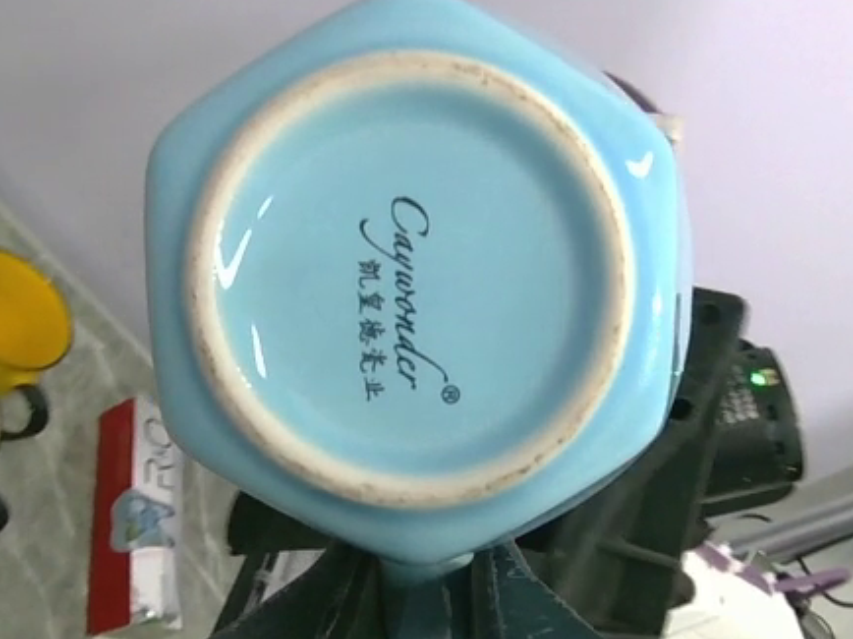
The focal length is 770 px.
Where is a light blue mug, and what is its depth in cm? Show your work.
Location: (417, 240)
Edge pixels: (220, 87), (609, 476)
Apparent size = sqrt((609 - 220)^2 + (476 - 87)^2) = 550 px
Physical size: about 5.9 cm
Depth = focal length * physical size / apparent size = 770 * 5.9 / 550 = 8.3 cm
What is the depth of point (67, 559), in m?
0.545
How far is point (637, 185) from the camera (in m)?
0.075
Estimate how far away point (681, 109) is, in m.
0.585
